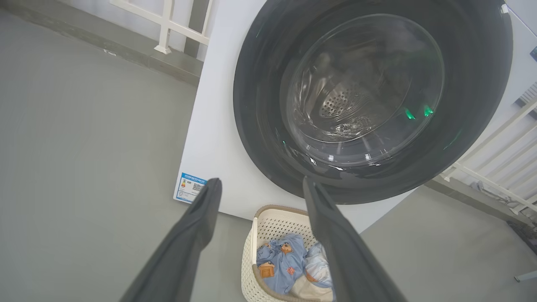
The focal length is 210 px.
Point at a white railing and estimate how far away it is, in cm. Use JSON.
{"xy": [162, 20], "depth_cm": 94.6}
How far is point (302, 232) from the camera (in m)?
0.60
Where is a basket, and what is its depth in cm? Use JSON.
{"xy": [280, 220], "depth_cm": 57.4}
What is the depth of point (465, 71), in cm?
32.9
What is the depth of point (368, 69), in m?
0.40
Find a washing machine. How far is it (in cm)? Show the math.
Pixel: (355, 89)
Endpoints: (191, 115), (492, 115)
Size in pixels = 492 - 191 = 301 px
True size ~ 55.8 cm
Depth = focal length * true size / size in pixels = 210 * 55.8 / 301 = 38.9 cm
